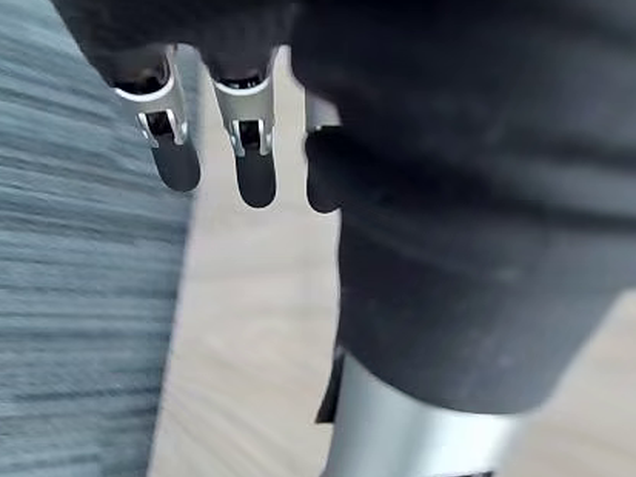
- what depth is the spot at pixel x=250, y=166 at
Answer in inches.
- Somewhere near 6.7 inches.
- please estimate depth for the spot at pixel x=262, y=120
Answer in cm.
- The depth is 15.6 centimeters.
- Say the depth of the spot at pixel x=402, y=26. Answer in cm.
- Approximately 3.9 centimeters.
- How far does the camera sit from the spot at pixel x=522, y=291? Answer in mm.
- 43 millimeters.
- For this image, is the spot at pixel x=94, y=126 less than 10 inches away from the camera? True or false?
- False.
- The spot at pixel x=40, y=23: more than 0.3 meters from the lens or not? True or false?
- True.
